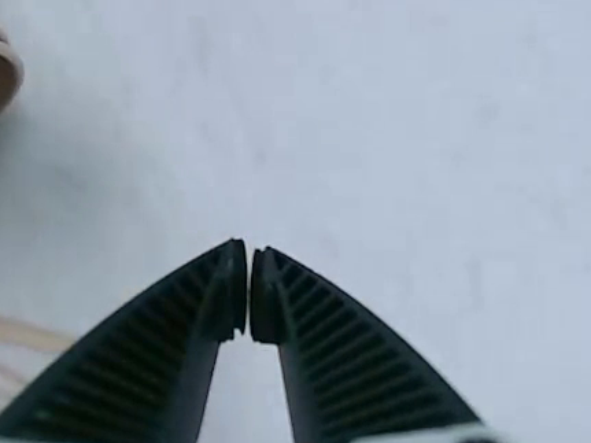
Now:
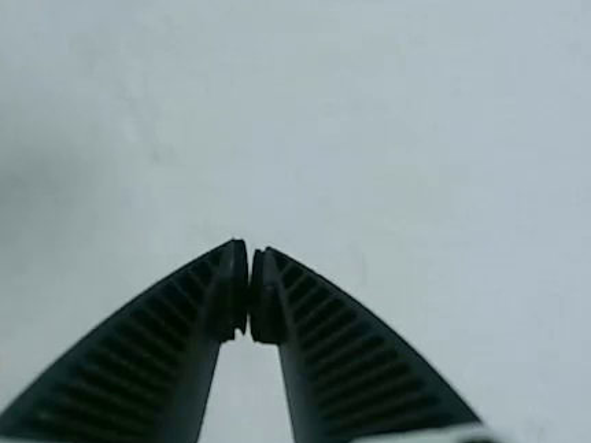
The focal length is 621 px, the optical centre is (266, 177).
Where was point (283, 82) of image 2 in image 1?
[399, 86]
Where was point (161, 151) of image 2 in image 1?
[265, 156]
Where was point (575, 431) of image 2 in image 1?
out of view
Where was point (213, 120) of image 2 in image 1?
[322, 124]
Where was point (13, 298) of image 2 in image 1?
[106, 304]
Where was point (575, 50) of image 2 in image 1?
out of view
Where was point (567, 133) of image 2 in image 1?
out of view
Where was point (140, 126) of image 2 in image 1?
[245, 129]
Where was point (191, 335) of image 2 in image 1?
on the gripper
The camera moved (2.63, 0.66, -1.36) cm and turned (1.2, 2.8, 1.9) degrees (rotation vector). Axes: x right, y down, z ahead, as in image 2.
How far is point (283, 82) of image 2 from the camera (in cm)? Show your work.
Same point in image 1: (399, 86)
Lens distortion: small
Without the rotation = (399, 86) rotated by (-1.2, -2.8, -1.9) degrees = (364, 96)
Parallax in x = 364 - 283 = 81 px
Pixels from centre = 364 - 266 = 98 px
Depth = (focal length * move right - pixels from centre * move ahead) / parallax = (621 * 2.63 - 98 * (-1.36)) / 81 = (1633.23 - (-133.28)) / 81 = 1766.51 / 81 = 21.8 cm
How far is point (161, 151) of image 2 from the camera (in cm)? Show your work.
Same point in image 1: (265, 156)
Lens distortion: small
Without the rotation = (265, 156) rotated by (-1.2, -2.8, -1.9) degrees = (234, 170)
Parallax in x = 234 - 161 = 73 px
Pixels from centre = 234 - 266 = -32 px
Depth = (focal length * move right - pixels from centre * move ahead) / parallax = (621 * 2.63 - (-32) * (-1.36)) / 73 = (1633.23 - 43.52) / 73 = 1589.71 / 73 = 21.8 cm
